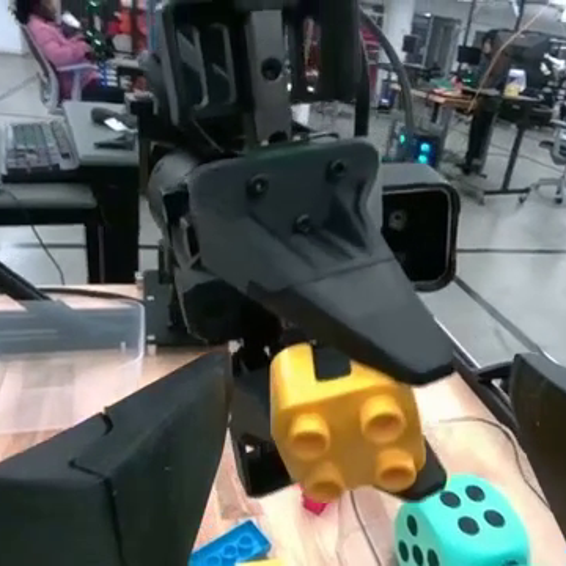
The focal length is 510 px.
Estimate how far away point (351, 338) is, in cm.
11.6
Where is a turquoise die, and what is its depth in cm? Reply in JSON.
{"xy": [464, 522], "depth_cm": 39.5}
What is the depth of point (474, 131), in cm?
503.0
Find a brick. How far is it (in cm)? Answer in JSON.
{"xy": [341, 412], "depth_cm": 10.9}
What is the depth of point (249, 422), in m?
0.175
